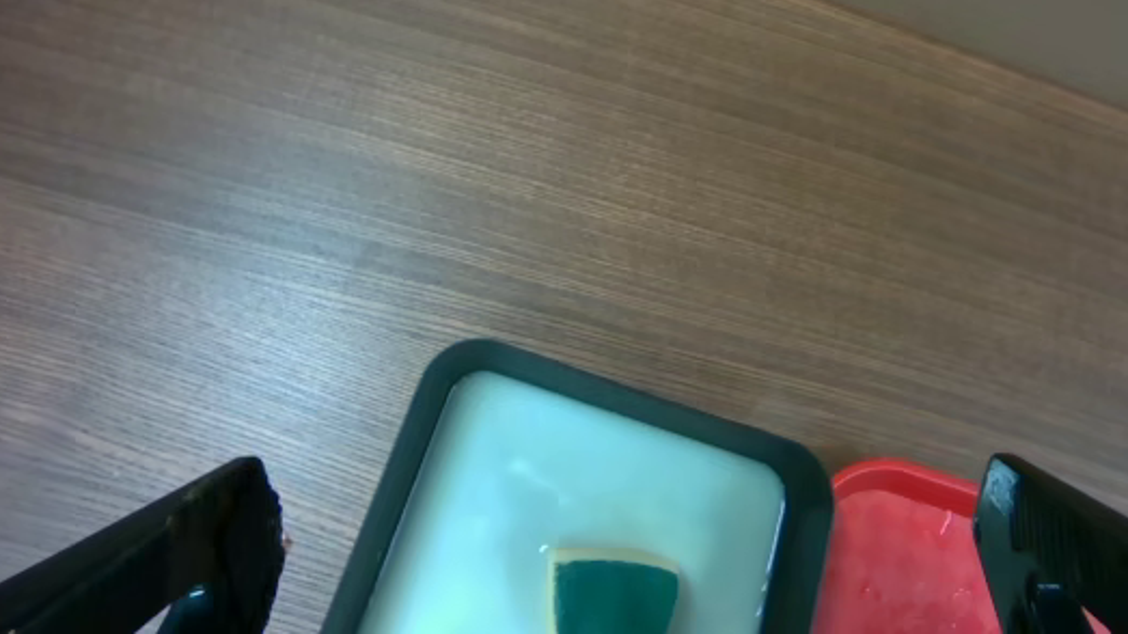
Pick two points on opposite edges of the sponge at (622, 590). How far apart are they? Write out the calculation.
Actual size ≈ 5.3 cm
Endpoints: (551, 590), (678, 590)
Size in the image = 678 − 551 = 127 px
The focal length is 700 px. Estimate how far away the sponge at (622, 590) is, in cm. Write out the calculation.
Distance = focal length × actual size / size in the image = 700 × 5.3 / 127 = 29.2 cm
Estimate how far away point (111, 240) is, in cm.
34.0
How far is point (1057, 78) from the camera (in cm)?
44.7
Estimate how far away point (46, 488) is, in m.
0.30
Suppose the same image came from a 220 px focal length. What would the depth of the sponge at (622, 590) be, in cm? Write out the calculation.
Distance = focal length × actual size / size in the image = 220 × 5.3 / 127 = 9.2 cm
